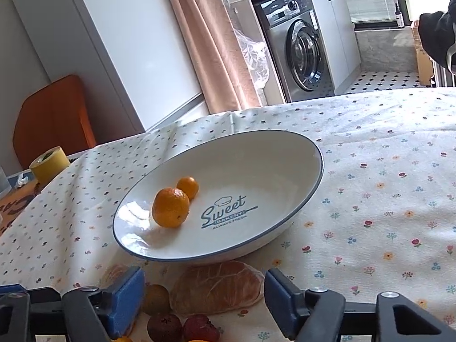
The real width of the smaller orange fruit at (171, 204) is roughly 1.4 in.
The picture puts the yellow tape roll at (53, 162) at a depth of 24.2 in.
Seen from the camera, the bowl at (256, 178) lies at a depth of 13.8 in.
